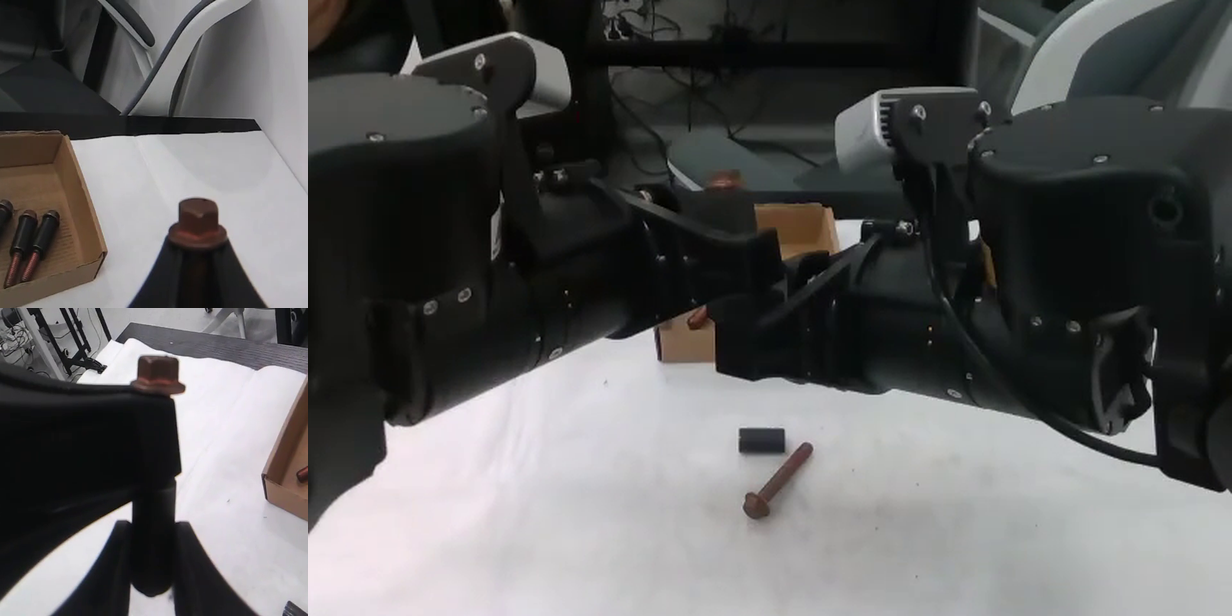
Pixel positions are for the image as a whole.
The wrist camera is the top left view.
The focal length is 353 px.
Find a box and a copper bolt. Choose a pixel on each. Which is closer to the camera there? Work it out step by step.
Box: pixel (82, 193), depth: about 35.3 cm
Copper bolt: pixel (197, 220), depth: about 10.1 cm
Depths: 10.1 < 35.3
Closer to the camera: copper bolt
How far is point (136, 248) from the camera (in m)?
0.372
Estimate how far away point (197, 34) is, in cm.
46.8
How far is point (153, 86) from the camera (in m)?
0.529
